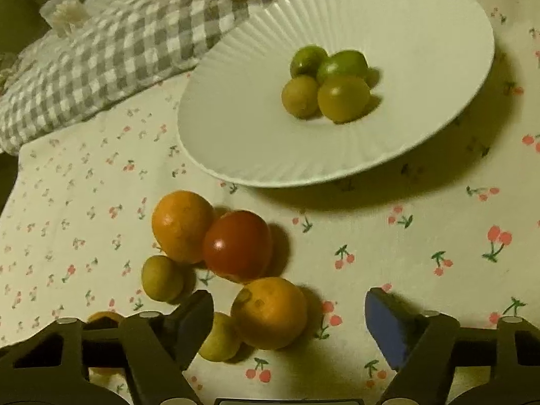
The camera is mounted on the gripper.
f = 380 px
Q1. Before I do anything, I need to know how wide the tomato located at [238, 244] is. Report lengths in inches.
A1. 1.4 in

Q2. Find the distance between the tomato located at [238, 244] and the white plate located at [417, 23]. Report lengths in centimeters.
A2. 18.9 cm

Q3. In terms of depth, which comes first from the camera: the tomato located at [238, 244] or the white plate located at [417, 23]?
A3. the tomato

